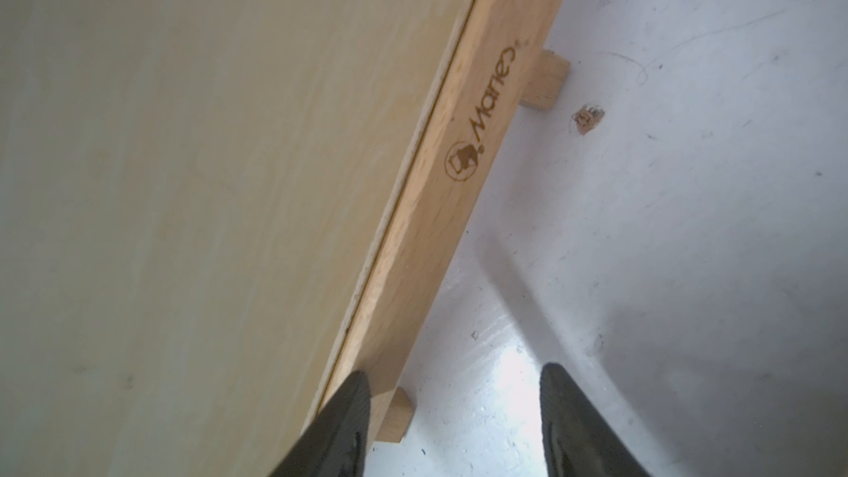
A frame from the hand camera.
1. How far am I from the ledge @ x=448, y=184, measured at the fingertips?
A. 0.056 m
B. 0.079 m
A
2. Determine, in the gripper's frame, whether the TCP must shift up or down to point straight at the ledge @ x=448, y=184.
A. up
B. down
A
